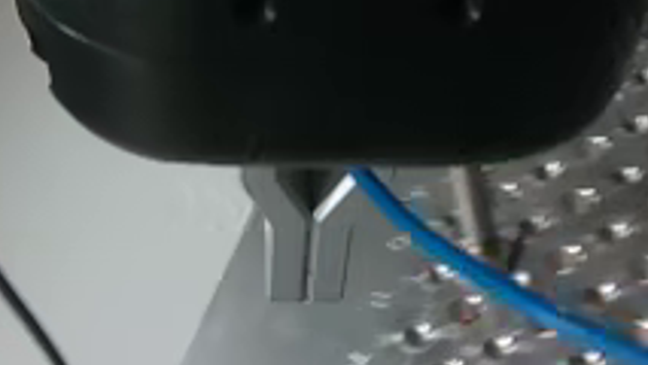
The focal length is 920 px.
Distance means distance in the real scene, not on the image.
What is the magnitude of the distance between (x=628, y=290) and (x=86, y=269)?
1.027 meters

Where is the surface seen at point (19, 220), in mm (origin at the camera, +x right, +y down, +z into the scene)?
(-431, 53, 1280)

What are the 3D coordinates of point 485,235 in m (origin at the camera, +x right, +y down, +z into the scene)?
(0.041, 0.014, 0.242)

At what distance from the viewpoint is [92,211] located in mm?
1259

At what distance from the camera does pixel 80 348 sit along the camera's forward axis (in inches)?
42.82

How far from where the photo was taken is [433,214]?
26.6 cm

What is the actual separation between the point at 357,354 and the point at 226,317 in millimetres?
41

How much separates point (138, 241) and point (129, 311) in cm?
11.8

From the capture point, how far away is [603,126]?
271 mm

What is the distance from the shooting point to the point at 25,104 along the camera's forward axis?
148.8 cm

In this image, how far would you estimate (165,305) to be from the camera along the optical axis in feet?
3.605

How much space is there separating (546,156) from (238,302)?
9.6 centimetres

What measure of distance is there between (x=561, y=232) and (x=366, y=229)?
53mm

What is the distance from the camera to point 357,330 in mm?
242

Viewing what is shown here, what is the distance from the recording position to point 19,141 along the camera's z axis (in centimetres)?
141.7

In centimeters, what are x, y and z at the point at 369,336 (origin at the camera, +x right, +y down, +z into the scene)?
(1.2, 4.0, 24.0)

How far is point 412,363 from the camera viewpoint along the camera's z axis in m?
0.231
